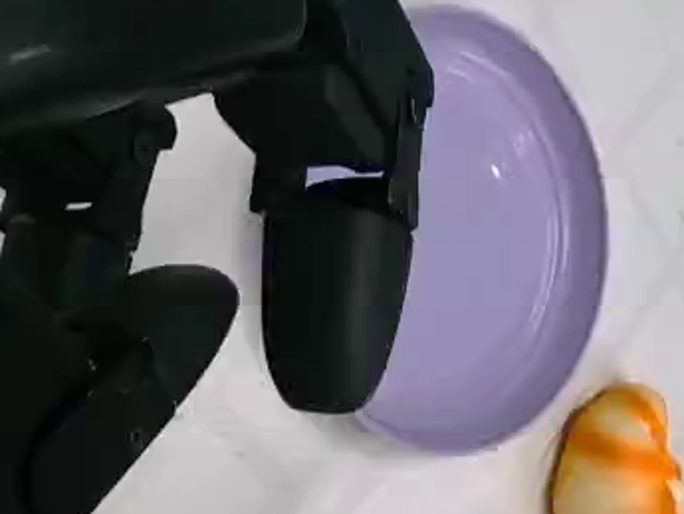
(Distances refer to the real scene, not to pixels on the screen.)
Quick check: how far is the spot at (x=284, y=445) from the spot at (x=589, y=403)? Roughly is fine. Tell me briefly.
That's roughly 8 inches.

Identify the one closer to the camera: the spot at (x=583, y=46) or the spot at (x=266, y=507). Tell me briefly.
The spot at (x=266, y=507) is in front.

Camera-to-spot at (x=641, y=229) range? Roughly is fine. Tell me briefly.
It's roughly 19 inches from the lens.

Which has the larger distance to the camera, the spot at (x=284, y=445) or the spot at (x=621, y=407)? Tell me briefly.
The spot at (x=621, y=407) is more distant.

